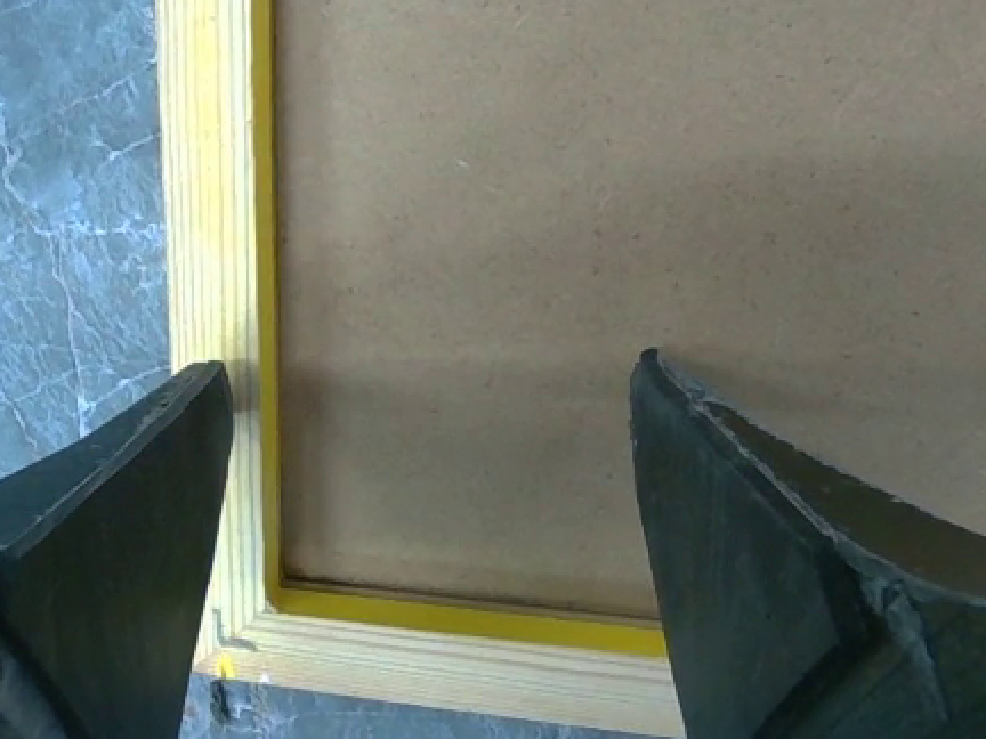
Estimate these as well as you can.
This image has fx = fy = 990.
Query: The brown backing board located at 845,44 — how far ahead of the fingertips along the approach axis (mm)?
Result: The brown backing board located at 845,44: 30 mm.
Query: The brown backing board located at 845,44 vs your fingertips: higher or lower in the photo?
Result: The brown backing board located at 845,44 is higher in the photo.
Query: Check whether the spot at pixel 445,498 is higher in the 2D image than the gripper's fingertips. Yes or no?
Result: No.
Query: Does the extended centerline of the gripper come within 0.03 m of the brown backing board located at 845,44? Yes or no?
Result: no
